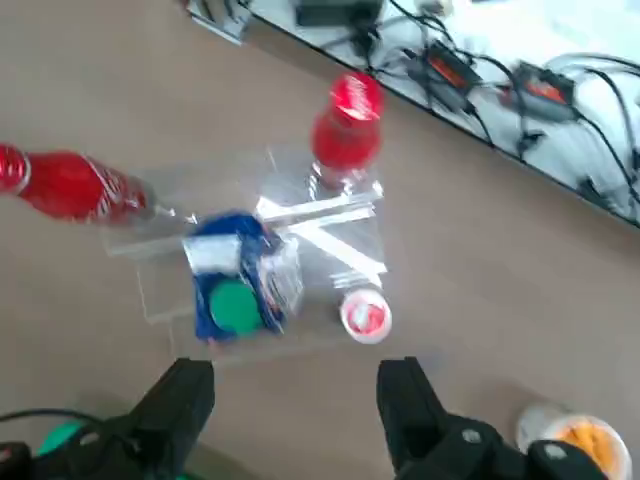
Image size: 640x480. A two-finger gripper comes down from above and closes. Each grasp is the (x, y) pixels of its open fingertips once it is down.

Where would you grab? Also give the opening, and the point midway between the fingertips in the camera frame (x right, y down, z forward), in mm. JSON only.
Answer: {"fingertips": [[338, 331], [387, 293]], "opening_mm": 75, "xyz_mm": [48, 81, 464]}

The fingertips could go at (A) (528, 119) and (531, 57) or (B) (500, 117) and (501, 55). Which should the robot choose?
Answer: A

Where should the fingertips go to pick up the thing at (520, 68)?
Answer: [[529, 121], [541, 64]]

